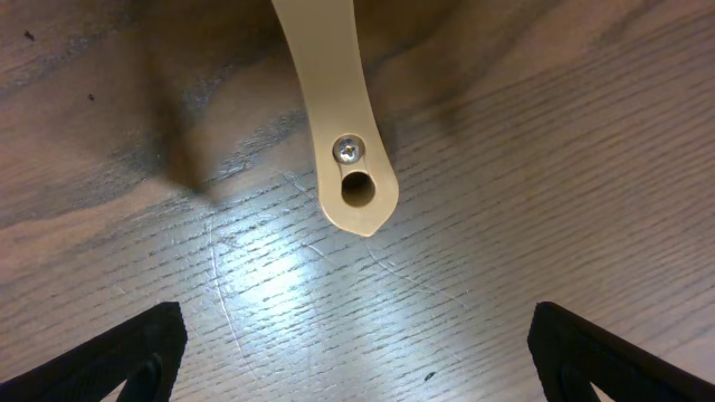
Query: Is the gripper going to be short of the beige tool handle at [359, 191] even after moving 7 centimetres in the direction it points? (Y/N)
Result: N
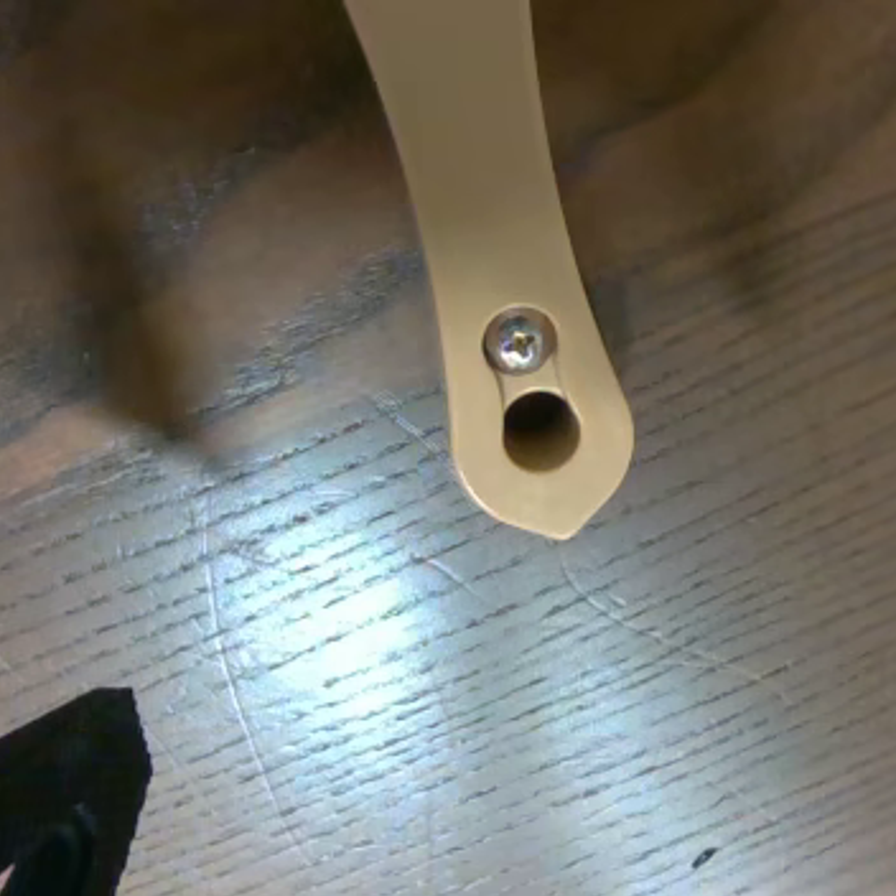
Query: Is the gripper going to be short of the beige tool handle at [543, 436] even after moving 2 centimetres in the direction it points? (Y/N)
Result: Y
